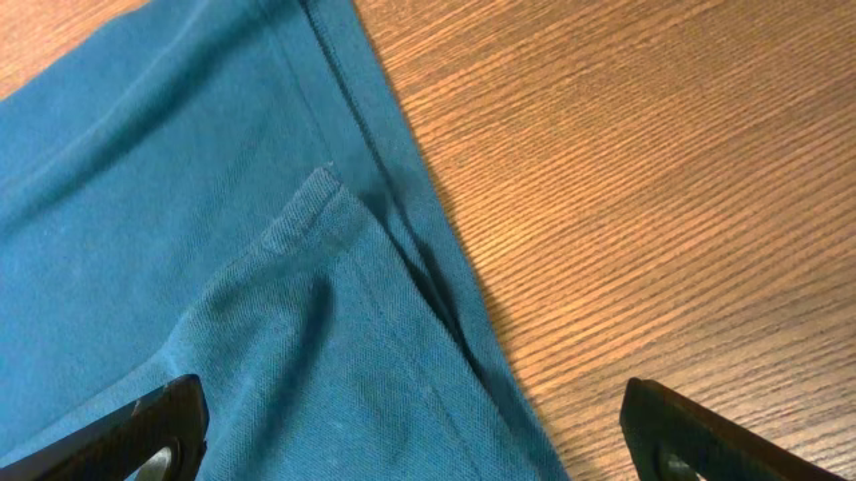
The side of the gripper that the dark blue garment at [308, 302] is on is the left.
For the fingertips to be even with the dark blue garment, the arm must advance 8 centimetres.
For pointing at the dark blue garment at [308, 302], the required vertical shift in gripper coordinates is down.
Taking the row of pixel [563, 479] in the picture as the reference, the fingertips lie above it.
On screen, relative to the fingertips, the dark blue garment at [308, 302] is higher.
